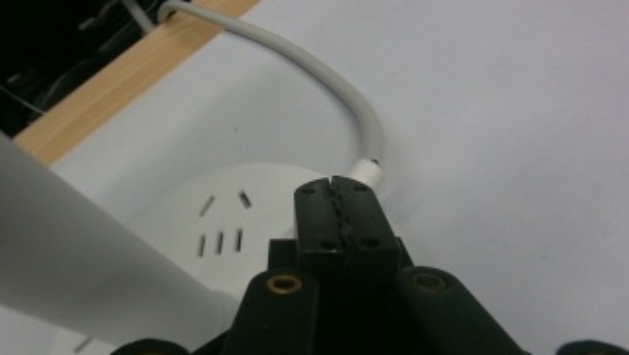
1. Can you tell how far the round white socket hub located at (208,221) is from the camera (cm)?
13.4 cm.
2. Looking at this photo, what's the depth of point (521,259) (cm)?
12.7 cm.
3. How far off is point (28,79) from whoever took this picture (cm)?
153.4 cm.
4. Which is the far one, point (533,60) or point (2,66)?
Point (2,66).
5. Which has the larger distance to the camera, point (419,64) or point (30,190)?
Point (419,64).
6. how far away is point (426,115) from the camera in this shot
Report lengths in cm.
16.8 cm.
